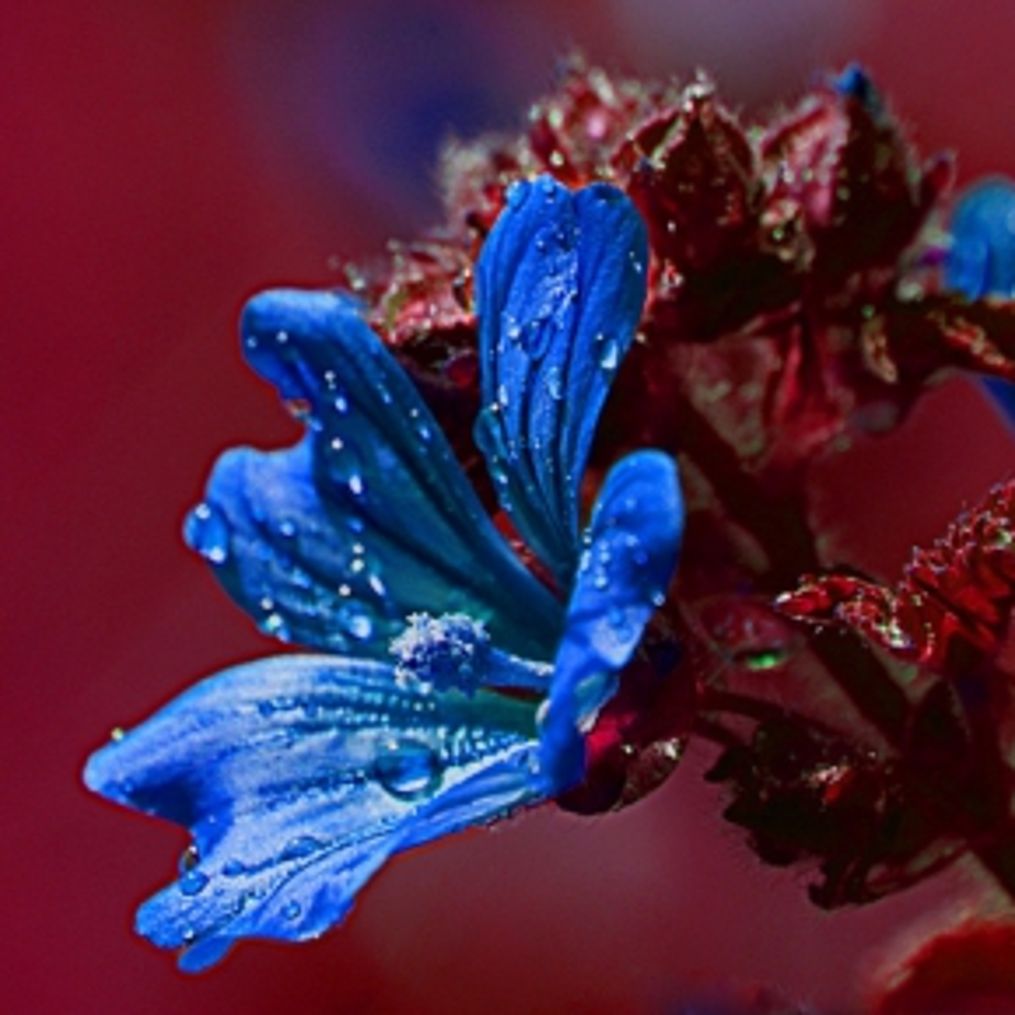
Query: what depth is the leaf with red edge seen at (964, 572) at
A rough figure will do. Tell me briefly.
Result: It's roughly 5 inches from the lens.
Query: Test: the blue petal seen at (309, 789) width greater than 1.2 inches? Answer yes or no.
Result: No
